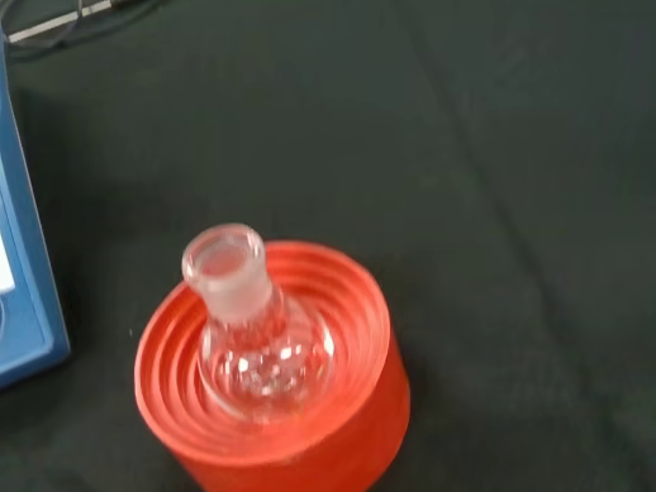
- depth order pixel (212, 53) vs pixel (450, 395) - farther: pixel (212, 53)
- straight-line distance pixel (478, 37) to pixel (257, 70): 13.2 centimetres
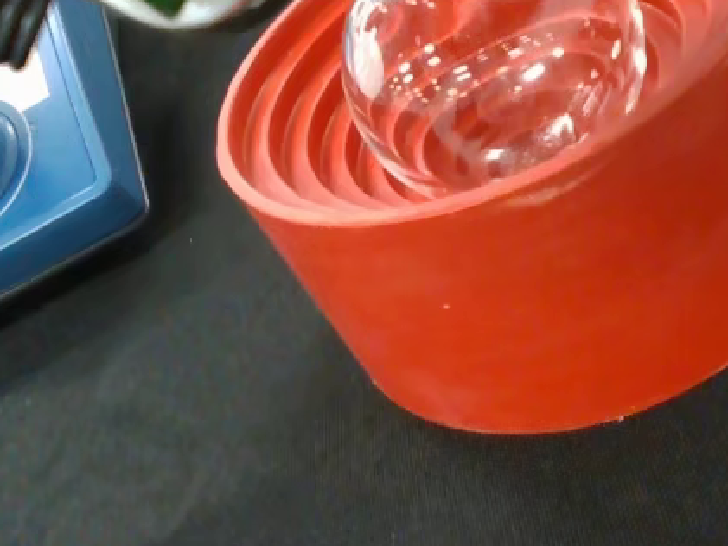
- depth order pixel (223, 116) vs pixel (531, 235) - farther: pixel (223, 116)
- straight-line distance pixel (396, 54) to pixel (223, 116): 3.3 centimetres
